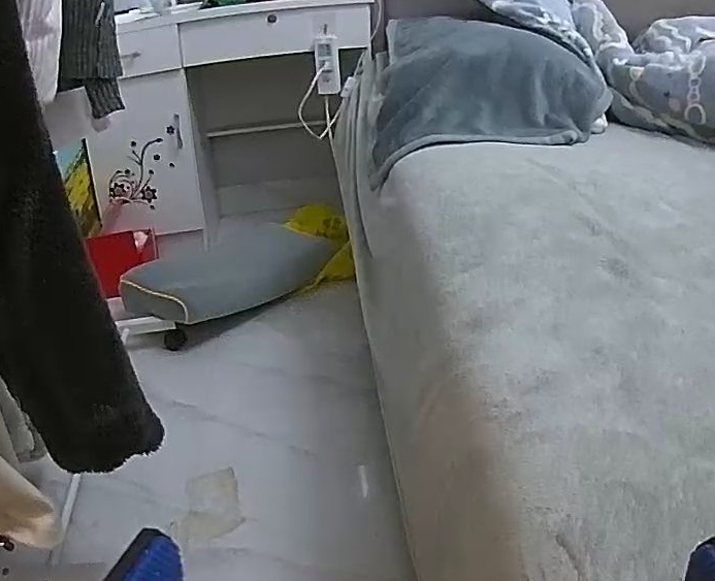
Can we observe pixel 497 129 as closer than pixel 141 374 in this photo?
Yes

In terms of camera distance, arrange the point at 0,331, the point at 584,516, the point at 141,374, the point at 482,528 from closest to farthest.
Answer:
the point at 584,516, the point at 482,528, the point at 0,331, the point at 141,374

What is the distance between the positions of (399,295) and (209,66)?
49.58 inches

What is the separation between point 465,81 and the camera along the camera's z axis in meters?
1.04

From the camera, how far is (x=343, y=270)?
1.54 meters

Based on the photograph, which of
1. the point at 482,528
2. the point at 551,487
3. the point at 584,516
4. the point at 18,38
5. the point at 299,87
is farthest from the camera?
the point at 299,87

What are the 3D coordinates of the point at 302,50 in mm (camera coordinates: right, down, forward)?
(-147, -607, 1521)

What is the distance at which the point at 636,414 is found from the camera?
1.224 feet

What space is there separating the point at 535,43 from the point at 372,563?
0.93m

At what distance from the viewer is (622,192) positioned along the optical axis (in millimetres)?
741

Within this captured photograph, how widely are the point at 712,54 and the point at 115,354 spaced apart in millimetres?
1032

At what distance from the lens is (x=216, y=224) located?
1.83 meters

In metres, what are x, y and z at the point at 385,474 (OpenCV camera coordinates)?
(0.041, 0.282, 0.949)

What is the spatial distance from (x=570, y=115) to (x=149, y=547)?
106.7 cm

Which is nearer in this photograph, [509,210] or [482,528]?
[482,528]

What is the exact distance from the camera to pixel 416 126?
102.6 cm

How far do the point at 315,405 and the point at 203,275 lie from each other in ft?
1.39

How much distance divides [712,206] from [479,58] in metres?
0.52

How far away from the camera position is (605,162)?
867 millimetres

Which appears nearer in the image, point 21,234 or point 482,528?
point 482,528

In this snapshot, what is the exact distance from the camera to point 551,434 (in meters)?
0.38

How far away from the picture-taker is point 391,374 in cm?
79.0

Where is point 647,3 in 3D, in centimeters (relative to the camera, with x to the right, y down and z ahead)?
(81.1, -86.3, 157.9)
